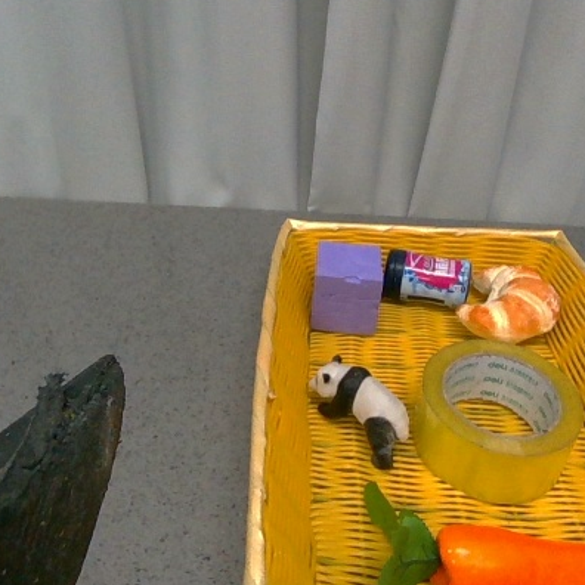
**Question:** What's the approach-axis offset to the tape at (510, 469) from the fingertips? A rough figure will do.
**Answer:** Around 18cm forward.

**Question:** Horizontal alignment with the tape requires moving which way, left or right?
**Answer:** right

